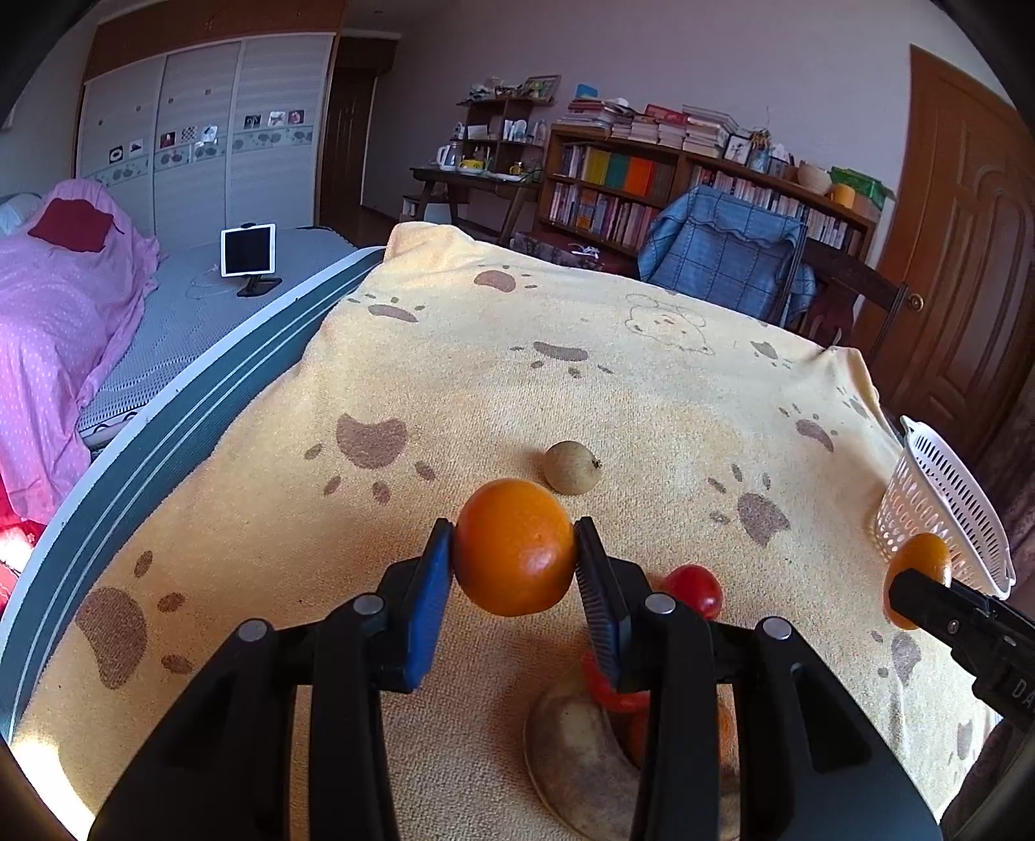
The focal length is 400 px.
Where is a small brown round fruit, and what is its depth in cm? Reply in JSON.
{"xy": [573, 471], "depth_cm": 18.7}
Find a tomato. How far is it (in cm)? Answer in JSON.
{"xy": [691, 582], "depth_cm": 14.1}
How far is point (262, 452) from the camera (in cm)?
17.0
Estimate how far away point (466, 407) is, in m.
0.230
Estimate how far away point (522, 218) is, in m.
2.025
